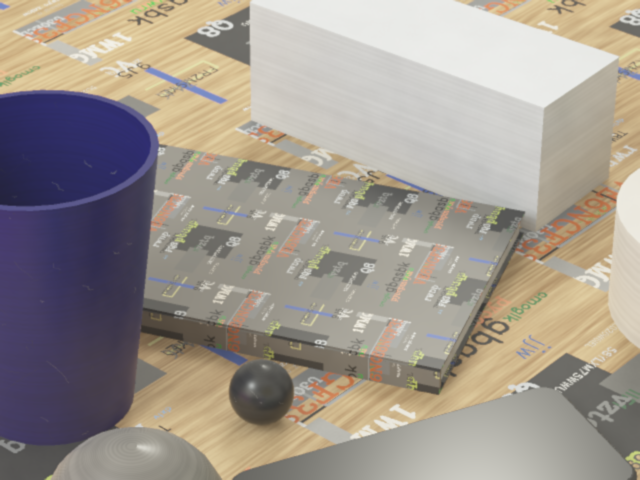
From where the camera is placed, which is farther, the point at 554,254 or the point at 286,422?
the point at 554,254

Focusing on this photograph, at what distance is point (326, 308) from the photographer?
92.1 centimetres

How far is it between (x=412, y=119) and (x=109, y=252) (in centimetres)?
24.1

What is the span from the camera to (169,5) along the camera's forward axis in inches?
46.84

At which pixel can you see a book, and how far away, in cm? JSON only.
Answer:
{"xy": [320, 268], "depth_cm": 94.7}

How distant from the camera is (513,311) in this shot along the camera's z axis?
94.2cm

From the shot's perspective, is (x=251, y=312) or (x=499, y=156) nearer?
(x=251, y=312)

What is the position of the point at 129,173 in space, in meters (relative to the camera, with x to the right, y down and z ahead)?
(-0.074, -0.026, 0.860)

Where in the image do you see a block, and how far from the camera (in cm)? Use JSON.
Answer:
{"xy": [439, 97], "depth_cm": 99.9}

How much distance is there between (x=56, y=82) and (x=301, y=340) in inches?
10.80

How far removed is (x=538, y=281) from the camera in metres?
0.96

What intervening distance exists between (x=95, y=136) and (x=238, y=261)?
112 millimetres

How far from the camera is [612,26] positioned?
1.17m

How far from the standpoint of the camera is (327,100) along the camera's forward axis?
1044 millimetres

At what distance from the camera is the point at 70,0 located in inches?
47.01

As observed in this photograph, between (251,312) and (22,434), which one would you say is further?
(251,312)

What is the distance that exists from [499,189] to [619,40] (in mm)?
194

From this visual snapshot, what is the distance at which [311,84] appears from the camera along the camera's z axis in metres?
1.05

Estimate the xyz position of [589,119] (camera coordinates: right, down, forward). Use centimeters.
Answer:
(12.1, -5.4, 100.1)
